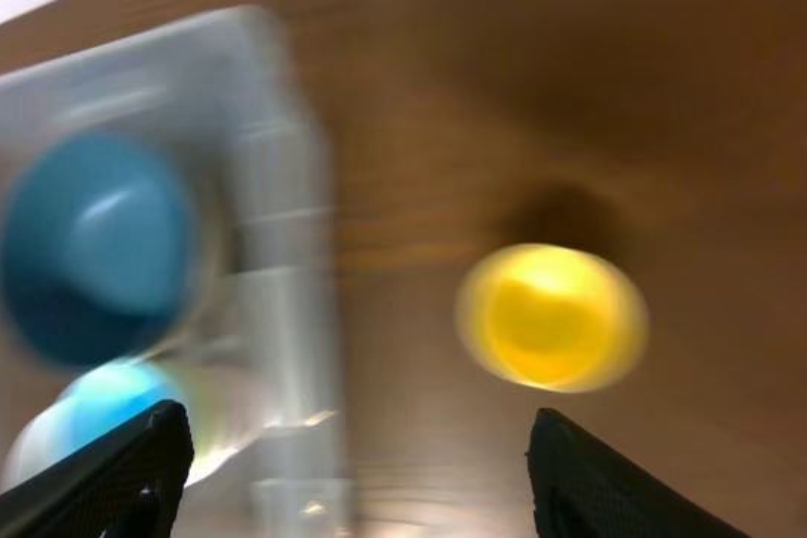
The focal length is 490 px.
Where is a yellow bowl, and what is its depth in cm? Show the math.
Pixel: (552, 307)
Endpoints: (538, 385), (565, 248)
Size in the image = √((565 − 538)² + (385 − 248)²) = 140 px
Physical size ≈ 7.4 cm
Distance from the camera = focal length × physical size ÷ size in the image = 490 × 7.4 ÷ 140 = 25.9 cm
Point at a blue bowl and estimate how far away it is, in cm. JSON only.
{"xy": [96, 254], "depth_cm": 38.4}
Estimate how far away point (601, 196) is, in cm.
32.6
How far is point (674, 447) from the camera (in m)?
0.301
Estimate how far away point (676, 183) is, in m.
0.314
